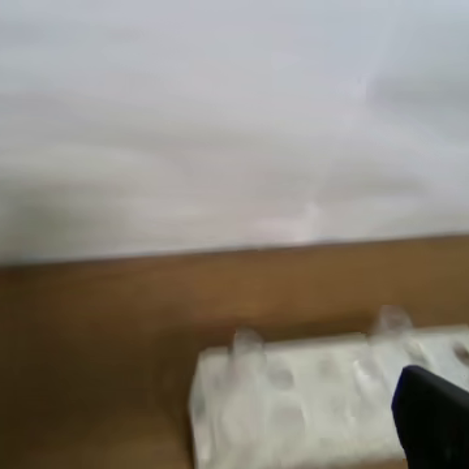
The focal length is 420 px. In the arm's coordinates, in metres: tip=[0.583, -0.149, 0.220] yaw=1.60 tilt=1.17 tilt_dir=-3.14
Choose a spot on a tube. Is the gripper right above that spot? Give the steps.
Tube: pixel (390, 323)
Going straight down, the gripper lands: below the picture
Offset right in the picture ≈ 0.190 m
Offset up in the picture ≈ 0.153 m
Picture right, in the arm's axes = (cos(yaw), sin(yaw)) = (cos(1.60), sin(1.60)) = (-0.029, 1.000)
Picture up, in the arm's axes = (-sin(yaw), cos(yaw)) = (-1.000, -0.029)
Move = offset right · picture right + offset up · picture up = 0.190 · (-0.029, 1.000) + 0.153 · (-1.000, -0.029) = (-0.159, 0.186) m
Target = tip + move = (0.583, -0.149) + (-0.159, 0.186) = (0.424, 0.037) m
Distance to move = √((-0.159)² + 0.186²) = 0.245 m
Lined up (within 0.02 m)? 0.245 ≥ 0.02, so no
